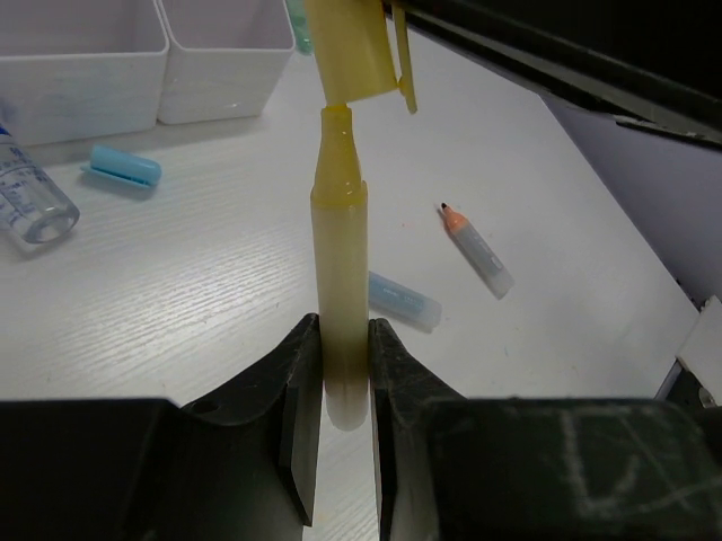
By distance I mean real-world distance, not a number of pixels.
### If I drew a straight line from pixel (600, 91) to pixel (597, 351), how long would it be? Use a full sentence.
Pixel (600, 91) and pixel (597, 351) sit about 17.4in from each other.

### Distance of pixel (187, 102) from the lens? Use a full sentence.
The distance between the lens and pixel (187, 102) is 12.1in.

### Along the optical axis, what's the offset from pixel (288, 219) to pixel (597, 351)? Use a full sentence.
Relative to the camera, pixel (597, 351) is deeper than pixel (288, 219) by 4.4in.

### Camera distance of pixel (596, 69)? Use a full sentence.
The estimated depth of pixel (596, 69) from the camera is 2.7in.

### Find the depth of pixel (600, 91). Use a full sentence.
The distance between the camera and pixel (600, 91) comes out to 2.8in.

